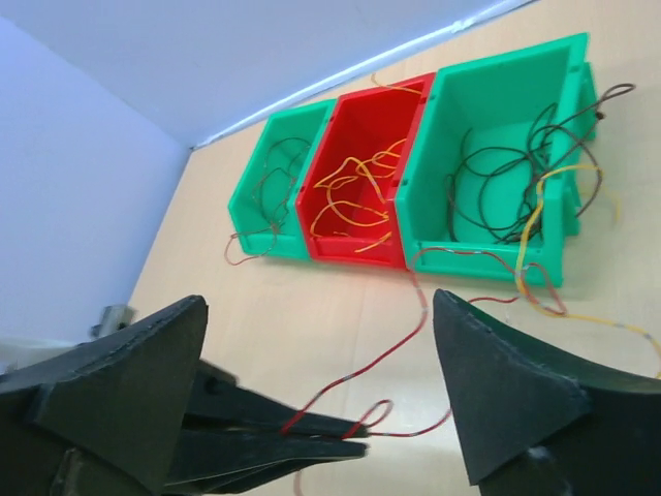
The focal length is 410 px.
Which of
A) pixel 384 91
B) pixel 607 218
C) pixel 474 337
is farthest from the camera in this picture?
pixel 384 91

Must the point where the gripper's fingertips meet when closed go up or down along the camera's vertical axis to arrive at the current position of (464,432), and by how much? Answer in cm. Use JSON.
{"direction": "down", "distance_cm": 3.2}

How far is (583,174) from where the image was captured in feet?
1.075

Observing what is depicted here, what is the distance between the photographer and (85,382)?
0.251 ft

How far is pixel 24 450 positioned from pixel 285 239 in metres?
0.387

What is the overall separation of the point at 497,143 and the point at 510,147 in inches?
0.60

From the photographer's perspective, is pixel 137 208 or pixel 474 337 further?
pixel 137 208

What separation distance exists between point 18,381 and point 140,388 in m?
0.029

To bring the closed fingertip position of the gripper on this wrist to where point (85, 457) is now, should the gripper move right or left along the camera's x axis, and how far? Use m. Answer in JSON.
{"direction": "left", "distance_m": 0.042}

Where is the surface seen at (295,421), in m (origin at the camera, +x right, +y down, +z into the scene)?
(-0.017, 0.078, 0.185)

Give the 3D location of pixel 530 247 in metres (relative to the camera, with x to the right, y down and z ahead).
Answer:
(0.138, -0.002, 0.282)

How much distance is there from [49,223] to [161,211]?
0.685ft

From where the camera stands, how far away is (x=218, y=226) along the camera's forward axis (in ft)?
2.129

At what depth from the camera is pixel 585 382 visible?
0.067m

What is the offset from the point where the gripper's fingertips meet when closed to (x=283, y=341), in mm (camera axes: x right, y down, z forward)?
(-48, 80, 297)

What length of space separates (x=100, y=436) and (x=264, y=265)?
45.1 cm

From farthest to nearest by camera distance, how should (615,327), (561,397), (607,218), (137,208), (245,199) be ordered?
1. (137,208)
2. (245,199)
3. (607,218)
4. (615,327)
5. (561,397)

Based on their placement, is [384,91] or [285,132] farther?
[285,132]

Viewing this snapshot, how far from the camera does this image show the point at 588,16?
1.302 feet

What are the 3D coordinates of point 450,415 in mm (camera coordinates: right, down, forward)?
(89, 124, 305)

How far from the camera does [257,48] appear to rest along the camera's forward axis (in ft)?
2.064

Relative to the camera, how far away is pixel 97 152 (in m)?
0.758

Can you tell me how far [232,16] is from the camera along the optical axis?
23.01 inches

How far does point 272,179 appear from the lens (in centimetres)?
52.3

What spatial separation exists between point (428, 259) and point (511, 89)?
16.5cm

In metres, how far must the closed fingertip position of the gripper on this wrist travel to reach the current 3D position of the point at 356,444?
0.089
